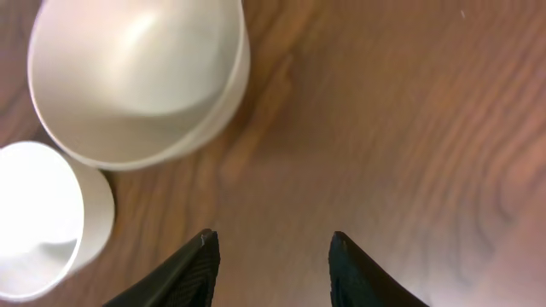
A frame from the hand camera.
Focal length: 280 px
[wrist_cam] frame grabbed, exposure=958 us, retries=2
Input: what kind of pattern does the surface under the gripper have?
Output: It has a streaky, wood-like grain in lighter and darker browns.
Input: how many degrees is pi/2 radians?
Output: Pi/2 radians is 90 degrees.
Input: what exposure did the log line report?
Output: The log reported an exposure of 958 us.
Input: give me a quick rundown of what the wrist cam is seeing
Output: Two pale, round, open containers that look like bowls or cups sit close together at the upper left, both cut off by the frame. They're on a brown surface that is otherwise clear. Two dark gripper fingertips poke in from the bottom edge.
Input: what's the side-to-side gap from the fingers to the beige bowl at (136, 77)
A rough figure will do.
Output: 12 centimeters left
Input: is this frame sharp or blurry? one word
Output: Blurry
